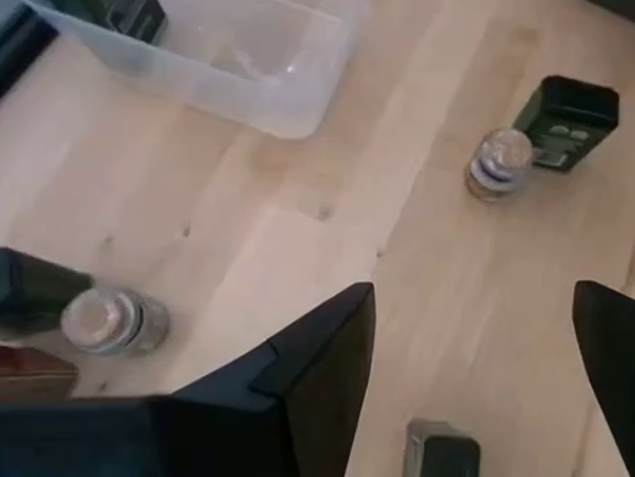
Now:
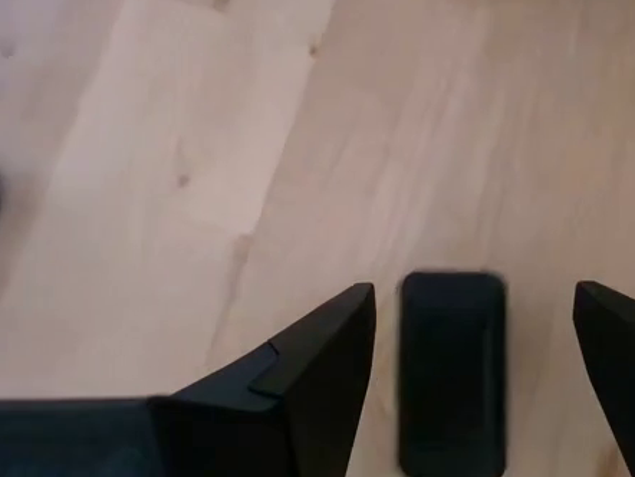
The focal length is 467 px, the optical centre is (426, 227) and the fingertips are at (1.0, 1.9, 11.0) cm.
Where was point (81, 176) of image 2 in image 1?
[223, 319]
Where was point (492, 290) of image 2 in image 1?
[472, 449]
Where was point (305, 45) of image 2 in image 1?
[374, 250]
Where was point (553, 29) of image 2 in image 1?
[533, 252]
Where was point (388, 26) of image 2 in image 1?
[428, 242]
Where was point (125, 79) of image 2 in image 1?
[257, 259]
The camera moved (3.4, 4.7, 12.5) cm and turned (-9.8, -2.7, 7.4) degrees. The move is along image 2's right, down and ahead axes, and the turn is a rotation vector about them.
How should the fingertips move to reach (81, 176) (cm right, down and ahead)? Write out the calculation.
Same point in image 1: (223, 319)
Lens distortion: small
Corrected for the turn = (223, 319) rotated by (9.8, 2.7, -7.4) degrees = (261, 260)
Shift in x = 261 - 81 = 180 px
Pixels from centre = 261 - 426 = -165 px
Depth = (focal length * move right - pixels from centre * move ahead) / shift = (467 * 3.4 - (-165) * 12.5) / 180 = (1587.8 - (-2062.5)) / 180 = 3650.3 / 180 = 20.3 cm
Right of the camera ≈ -15.2 cm
Down from the camera ≈ -2.3 cm
From the fingertips = (right, down, depth) - fingertips = (-15.2, -2.3, 20.3) - (1.0, 1.9, 11.0) = (-16.2, -4.2, 9.3) cm
Between the fingers? no
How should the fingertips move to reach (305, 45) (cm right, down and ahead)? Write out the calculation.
Same point in image 1: (374, 250)
Lens distortion: small
Corrected for the turn = (374, 250) rotated by (9.8, 2.7, -7.4) degrees = (394, 175)
Shift in y = 175 - 45 = 130 px
Pixels from centre = 175 - 227 = -52 px
Depth = (focal length * move down - pixels from centre * move ahead) / shift = (467 * 4.7 - (-52) * 12.5) / 130 = (2194.9 - (-650)) / 130 = 2844.9 / 130 = 21.9 cm
Right of the camera = (x - centre x) * depth / focal length = (305 - 426) * 21.9 / 467 = -5.7 cm
Down from the camera = (y - centre y) * depth / focal length = (45 - 227) * 21.9 / 467 = -8.5 cm
From the fingertips = (right, down, depth) - fingertips = (-5.7, -8.5, 21.9) - (1.0, 1.9, 11.0) = (-6.7, -10.4, 10.9) cm
Between the fingers? no
